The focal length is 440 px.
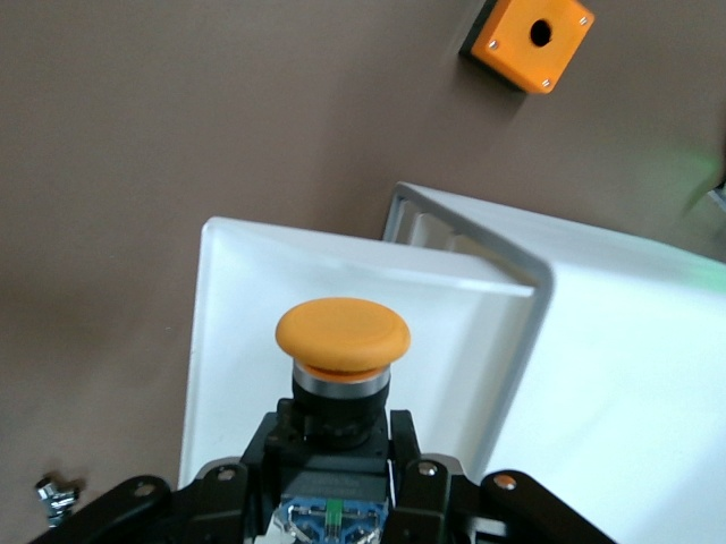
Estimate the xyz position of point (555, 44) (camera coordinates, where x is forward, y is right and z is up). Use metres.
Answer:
(0.385, 0.168, 0.203)

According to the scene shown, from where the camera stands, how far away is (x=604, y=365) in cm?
23.6

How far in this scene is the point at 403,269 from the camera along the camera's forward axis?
0.209 meters

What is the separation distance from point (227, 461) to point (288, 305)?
5.45 inches

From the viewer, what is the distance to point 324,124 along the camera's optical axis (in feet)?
1.416

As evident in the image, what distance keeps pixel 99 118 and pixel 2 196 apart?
0.381 feet

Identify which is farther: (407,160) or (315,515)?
(407,160)

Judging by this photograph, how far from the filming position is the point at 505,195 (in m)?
0.499

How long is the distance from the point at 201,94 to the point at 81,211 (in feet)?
0.529

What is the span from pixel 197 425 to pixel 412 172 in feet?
1.052

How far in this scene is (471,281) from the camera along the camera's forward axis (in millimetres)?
215

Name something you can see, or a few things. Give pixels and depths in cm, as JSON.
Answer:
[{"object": "yellow button", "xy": [340, 333], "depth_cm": 12.4}]

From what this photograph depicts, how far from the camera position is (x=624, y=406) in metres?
0.252

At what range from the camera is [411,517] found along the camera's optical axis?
90mm

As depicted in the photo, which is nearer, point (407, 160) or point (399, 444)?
point (399, 444)

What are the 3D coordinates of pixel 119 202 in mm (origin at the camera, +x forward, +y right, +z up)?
(421, -237, 69)

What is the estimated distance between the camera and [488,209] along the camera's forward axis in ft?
1.383

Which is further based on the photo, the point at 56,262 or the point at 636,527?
the point at 56,262
